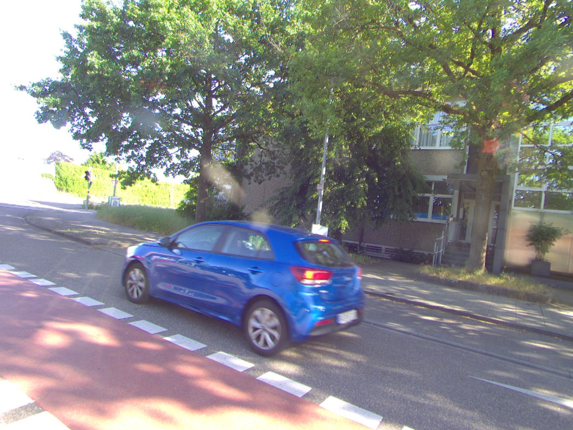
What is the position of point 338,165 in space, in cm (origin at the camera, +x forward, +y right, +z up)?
(1370, 206, 183)

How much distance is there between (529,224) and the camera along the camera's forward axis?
13.9 meters

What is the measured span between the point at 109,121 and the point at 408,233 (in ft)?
51.6

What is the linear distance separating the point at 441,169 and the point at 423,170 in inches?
35.3

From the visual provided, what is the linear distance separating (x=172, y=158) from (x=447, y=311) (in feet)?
52.6

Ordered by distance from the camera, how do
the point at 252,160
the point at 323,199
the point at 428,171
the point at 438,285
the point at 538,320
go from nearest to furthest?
the point at 538,320 → the point at 438,285 → the point at 323,199 → the point at 428,171 → the point at 252,160

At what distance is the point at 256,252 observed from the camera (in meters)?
4.64

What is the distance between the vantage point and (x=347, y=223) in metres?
13.3

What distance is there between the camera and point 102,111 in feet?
52.1

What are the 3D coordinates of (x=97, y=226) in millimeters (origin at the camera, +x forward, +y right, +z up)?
(16617, -8635, -508)

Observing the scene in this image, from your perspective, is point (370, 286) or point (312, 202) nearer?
point (370, 286)

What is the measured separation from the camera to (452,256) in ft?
50.3

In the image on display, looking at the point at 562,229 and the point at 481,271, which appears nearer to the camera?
the point at 481,271

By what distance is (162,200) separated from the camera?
7897 centimetres

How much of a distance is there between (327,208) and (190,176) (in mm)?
9552

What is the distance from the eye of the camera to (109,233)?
14052 millimetres

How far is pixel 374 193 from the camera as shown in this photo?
15364 mm

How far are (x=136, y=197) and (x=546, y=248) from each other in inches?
2853

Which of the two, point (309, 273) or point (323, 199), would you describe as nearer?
point (309, 273)

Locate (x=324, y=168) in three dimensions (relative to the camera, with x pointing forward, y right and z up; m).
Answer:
(12.15, 1.32, 1.52)

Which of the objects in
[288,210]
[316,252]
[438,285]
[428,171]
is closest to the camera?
[316,252]

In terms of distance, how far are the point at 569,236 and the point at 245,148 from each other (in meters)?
17.8

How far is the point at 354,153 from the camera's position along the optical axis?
46.4 feet
